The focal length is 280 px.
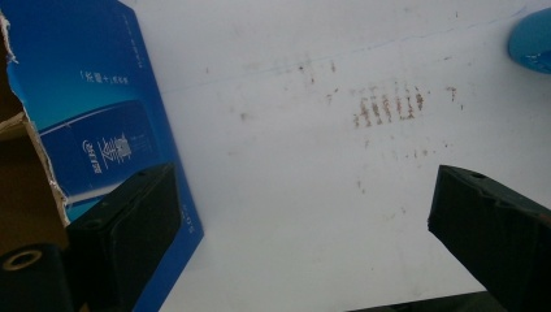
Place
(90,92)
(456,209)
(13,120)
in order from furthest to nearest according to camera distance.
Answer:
(90,92) → (13,120) → (456,209)

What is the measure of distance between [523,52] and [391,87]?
114 millimetres

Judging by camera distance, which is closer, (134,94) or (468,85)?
(134,94)

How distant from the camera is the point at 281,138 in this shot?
29.8cm

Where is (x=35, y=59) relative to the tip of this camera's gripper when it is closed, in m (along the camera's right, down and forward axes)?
(-0.136, -0.057, 0.034)

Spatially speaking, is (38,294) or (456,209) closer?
(38,294)

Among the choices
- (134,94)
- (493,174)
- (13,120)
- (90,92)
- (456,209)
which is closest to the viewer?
(456,209)

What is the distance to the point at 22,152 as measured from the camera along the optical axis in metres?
0.23

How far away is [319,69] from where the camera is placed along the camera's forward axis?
0.28 meters

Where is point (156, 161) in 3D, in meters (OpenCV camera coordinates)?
(-0.106, 0.005, 0.254)

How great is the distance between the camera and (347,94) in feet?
0.94

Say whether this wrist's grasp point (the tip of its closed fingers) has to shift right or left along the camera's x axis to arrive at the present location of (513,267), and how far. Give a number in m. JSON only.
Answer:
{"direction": "right", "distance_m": 0.043}

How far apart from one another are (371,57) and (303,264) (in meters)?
0.24

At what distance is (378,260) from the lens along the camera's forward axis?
1.077 feet

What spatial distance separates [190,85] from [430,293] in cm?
36.8

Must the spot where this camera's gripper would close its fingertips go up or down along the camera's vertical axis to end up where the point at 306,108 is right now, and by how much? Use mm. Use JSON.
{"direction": "up", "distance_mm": 55}

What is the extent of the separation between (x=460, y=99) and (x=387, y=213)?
0.14 m

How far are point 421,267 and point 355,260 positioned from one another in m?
0.08

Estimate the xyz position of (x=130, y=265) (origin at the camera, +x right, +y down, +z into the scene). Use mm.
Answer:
(-35, 27, 68)

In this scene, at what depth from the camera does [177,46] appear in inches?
10.97

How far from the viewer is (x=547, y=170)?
11.78 inches

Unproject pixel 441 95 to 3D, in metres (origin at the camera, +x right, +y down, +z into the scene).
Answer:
(0.169, -0.061, 0.284)

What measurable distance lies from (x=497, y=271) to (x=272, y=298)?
0.32 m

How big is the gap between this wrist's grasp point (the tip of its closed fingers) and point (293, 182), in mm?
197

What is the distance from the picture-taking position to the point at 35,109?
14.0cm

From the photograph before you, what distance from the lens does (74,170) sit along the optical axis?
15.7cm

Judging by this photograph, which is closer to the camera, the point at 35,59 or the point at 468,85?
the point at 35,59
